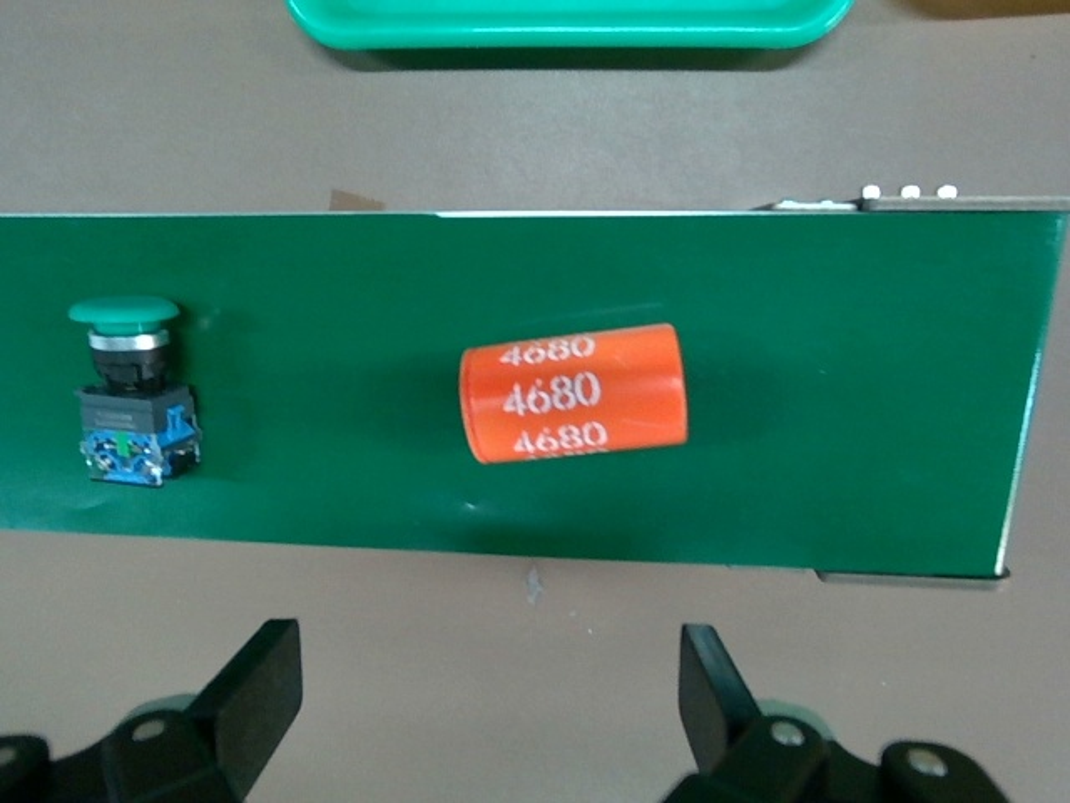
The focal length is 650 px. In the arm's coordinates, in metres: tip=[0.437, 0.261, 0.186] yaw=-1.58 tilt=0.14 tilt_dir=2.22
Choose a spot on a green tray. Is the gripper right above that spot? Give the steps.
Green tray: at (589, 25)
Spot straight below the gripper: (542, 486)
Error right in the image ≈ 0.018 m
Error up in the image ≈ 0.197 m
Image right, in the arm's axes = (cos(yaw), sin(yaw)) = (cos(-1.58), sin(-1.58)) = (-0.009, -1.000)
Image up, in the arm's axes = (-sin(yaw), cos(yaw)) = (1.000, -0.009)
Move = error right · image right + error up · image up = 0.018 · (-0.009, -1.000) + 0.197 · (1.000, -0.009) = (0.197, -0.020) m
Goal = tip + move = (0.437, 0.261) + (0.197, -0.020) = (0.634, 0.241) m
Distance to move = √(0.197² + (-0.020)²) = 0.198 m
Lined up (within 0.02 m)? 0.198 ≥ 0.02, so no
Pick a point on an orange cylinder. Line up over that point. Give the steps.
Orange cylinder: at (592, 392)
Spot straight below the gripper: (542, 486)
Error right in the image ≈ 0.023 m
Error up in the image ≈ 0.051 m
Image right, in the arm's axes = (cos(yaw), sin(yaw)) = (cos(-1.58), sin(-1.58)) = (-0.009, -1.000)
Image up, in the arm's axes = (-sin(yaw), cos(yaw)) = (1.000, -0.009)
Move = error right · image right + error up · image up = 0.023 · (-0.009, -1.000) + 0.051 · (1.000, -0.009) = (0.051, -0.023) m
Goal = tip + move = (0.437, 0.261) + (0.051, -0.023) = (0.488, 0.238) m
Distance to move = √(0.051² + (-0.023)²) = 0.056 m
Lined up before the move (within 0.02 m)? 0.056 ≥ 0.02, so no
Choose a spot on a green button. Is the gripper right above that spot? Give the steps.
Green button: at (121, 317)
Spot straight below the gripper: (542, 486)
Error right in the image ≈ -0.174 m
Error up in the image ≈ 0.075 m
Image right, in the arm's axes = (cos(yaw), sin(yaw)) = (cos(-1.58), sin(-1.58)) = (-0.009, -1.000)
Image up, in the arm's axes = (-sin(yaw), cos(yaw)) = (1.000, -0.009)
Move = error right · image right + error up · image up = -0.174 · (-0.009, -1.000) + 0.075 · (1.000, -0.009) = (0.077, 0.173) m
Goal = tip + move = (0.437, 0.261) + (0.077, 0.173) = (0.514, 0.434) m
Distance to move = √(0.077² + 0.173²) = 0.189 m
Lined up (within 0.02 m)? 0.189 ≥ 0.02, so no
